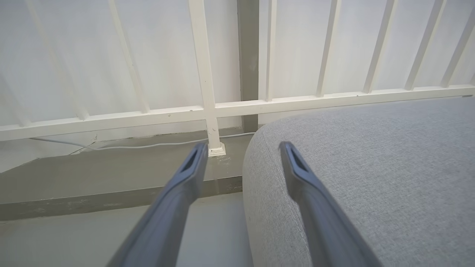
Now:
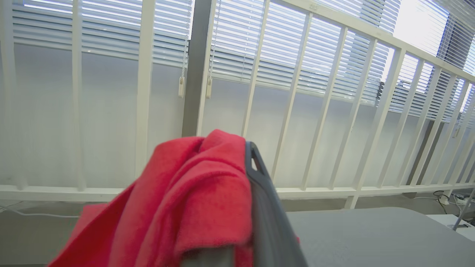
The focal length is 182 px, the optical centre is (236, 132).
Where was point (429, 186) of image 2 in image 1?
out of view
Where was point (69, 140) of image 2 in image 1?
[115, 68]
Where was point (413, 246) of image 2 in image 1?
out of view
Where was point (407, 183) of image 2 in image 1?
out of view
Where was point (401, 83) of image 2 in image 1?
out of view
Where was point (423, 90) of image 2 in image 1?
out of view
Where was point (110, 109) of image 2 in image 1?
[148, 18]
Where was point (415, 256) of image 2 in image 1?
out of view
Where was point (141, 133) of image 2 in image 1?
[197, 24]
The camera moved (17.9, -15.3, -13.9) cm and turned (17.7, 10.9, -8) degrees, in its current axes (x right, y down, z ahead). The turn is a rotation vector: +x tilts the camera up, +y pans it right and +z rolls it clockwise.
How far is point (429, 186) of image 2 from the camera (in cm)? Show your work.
In image 1: out of view, so can't triangulate
Estimated depth ≈ 130.9 cm
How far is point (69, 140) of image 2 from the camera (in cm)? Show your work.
In image 1: (115, 68)
Lens distortion: too large to triangulate
Estimated depth ≈ 81.7 cm
